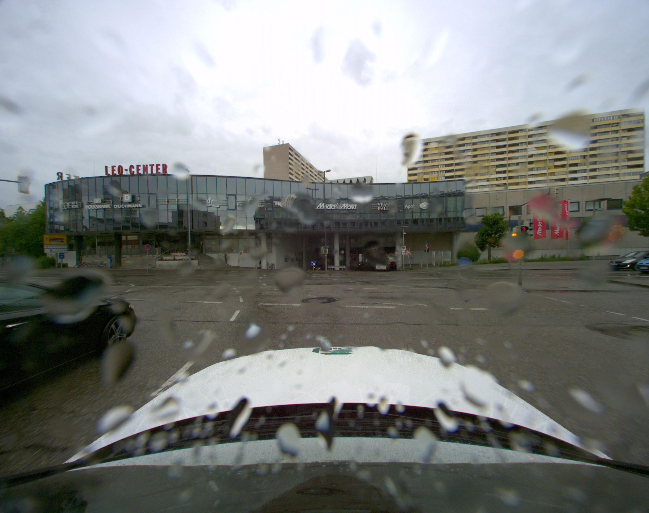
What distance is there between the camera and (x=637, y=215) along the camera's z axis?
75.1ft

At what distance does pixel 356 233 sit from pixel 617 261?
31063mm

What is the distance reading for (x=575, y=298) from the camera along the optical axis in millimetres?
7930

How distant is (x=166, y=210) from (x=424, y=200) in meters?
35.0

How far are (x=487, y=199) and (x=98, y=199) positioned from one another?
183 feet

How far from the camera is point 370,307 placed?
7.07m

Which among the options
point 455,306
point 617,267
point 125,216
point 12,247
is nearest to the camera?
point 455,306

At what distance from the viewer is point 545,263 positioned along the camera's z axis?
25.4 meters

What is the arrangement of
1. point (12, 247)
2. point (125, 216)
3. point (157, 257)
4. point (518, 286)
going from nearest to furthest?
point (518, 286), point (125, 216), point (157, 257), point (12, 247)

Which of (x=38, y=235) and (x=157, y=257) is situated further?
(x=38, y=235)

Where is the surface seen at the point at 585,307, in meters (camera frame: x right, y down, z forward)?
(6.91, 1.39, 6.55)

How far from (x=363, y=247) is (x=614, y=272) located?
41640 mm

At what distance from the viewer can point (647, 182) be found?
22.9m

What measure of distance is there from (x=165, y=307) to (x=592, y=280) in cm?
1906

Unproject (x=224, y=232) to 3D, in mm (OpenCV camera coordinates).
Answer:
(-15682, -3327, 36392)

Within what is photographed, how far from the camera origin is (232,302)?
27.8 ft

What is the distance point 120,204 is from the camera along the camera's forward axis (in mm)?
30800

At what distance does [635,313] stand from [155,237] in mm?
45760

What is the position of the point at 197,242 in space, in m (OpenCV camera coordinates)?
(-20.87, -1.99, 38.63)

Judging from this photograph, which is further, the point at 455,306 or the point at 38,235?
the point at 38,235

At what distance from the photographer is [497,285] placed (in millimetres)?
10542

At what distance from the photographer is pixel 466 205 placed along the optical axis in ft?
113

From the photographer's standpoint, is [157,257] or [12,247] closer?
[157,257]
